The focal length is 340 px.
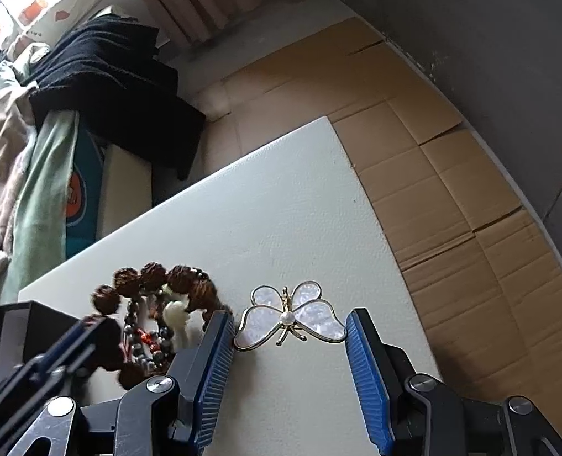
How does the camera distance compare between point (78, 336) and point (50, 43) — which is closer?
point (78, 336)

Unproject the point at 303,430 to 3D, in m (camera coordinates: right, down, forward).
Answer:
(0.012, 0.110, 0.162)

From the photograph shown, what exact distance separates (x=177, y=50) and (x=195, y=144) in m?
0.676

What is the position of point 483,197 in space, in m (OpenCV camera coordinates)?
(0.411, -0.063, 0.603)

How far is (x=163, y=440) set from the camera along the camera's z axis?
0.061 metres

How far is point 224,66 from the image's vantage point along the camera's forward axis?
1.229 m

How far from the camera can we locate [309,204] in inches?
8.81

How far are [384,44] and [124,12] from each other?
109.1 cm

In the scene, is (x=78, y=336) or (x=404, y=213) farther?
(x=404, y=213)

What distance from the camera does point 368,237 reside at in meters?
0.195

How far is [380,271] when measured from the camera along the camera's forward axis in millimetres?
183

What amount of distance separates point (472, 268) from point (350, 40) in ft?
2.761

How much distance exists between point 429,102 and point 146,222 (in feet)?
2.464

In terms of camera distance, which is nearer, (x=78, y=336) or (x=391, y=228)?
(x=78, y=336)

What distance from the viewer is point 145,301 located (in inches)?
9.85

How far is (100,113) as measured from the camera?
2.348ft

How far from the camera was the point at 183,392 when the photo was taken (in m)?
0.075

